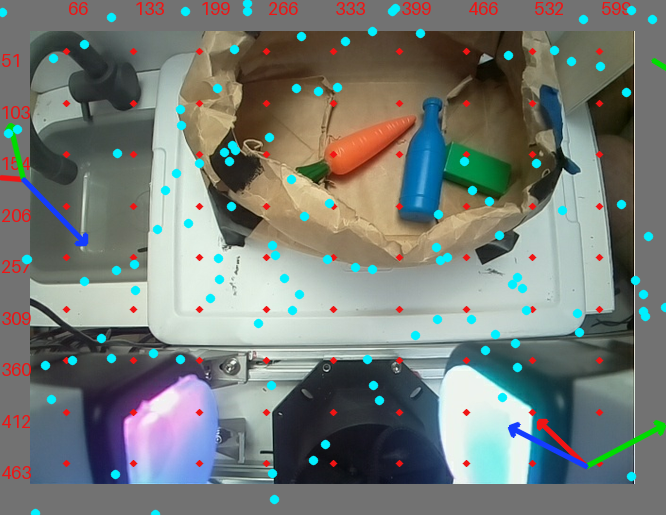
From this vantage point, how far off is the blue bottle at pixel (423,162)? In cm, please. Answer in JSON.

{"answer_cm": 25.8}

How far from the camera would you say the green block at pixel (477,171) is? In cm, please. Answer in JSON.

{"answer_cm": 27.0}

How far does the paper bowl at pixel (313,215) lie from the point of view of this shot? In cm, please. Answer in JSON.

{"answer_cm": 17.0}

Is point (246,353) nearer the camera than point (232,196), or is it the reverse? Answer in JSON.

{"answer": "point (232,196)"}

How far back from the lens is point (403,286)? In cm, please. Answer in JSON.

{"answer_cm": 28.8}

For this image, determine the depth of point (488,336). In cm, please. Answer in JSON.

{"answer_cm": 28.1}

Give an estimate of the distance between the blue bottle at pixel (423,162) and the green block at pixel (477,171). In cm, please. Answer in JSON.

{"answer_cm": 5.4}

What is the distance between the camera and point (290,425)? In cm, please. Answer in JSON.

{"answer_cm": 25.8}

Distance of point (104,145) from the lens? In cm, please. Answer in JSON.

{"answer_cm": 36.5}

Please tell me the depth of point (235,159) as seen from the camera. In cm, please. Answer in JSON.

{"answer_cm": 17.0}

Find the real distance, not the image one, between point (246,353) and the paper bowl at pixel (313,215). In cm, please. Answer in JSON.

{"answer_cm": 17.2}

